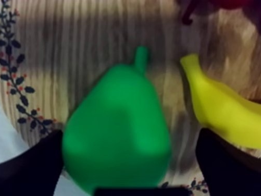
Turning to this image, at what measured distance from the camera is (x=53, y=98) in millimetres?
139

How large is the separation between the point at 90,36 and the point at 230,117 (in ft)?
0.361

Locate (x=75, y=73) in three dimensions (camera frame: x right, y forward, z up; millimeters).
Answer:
(-38, 136, 17)

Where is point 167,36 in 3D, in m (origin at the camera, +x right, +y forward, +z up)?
(0.026, 0.133, 0.042)

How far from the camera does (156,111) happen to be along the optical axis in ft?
0.350

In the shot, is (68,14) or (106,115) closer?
(106,115)

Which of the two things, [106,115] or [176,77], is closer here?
[106,115]

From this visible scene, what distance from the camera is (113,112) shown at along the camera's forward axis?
9.8 centimetres

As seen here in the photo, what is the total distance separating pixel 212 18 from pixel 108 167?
4.74 inches

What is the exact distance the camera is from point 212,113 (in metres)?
0.128

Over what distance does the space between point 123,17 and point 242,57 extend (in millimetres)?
98

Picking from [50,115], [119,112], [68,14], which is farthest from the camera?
[50,115]

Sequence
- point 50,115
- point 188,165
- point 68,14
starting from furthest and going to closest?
point 188,165, point 50,115, point 68,14

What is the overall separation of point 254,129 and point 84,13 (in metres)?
0.146

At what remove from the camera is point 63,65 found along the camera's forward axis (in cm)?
13.3

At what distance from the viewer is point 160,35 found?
133 mm

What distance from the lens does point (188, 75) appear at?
5.15 inches

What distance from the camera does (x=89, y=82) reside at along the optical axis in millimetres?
139

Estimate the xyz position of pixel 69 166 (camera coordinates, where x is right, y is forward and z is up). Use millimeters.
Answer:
(-34, 103, -37)

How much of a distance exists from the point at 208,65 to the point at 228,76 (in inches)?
0.83

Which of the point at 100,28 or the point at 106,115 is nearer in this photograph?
the point at 106,115

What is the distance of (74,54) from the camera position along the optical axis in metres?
0.131

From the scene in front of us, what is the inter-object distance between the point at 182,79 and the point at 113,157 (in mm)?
82
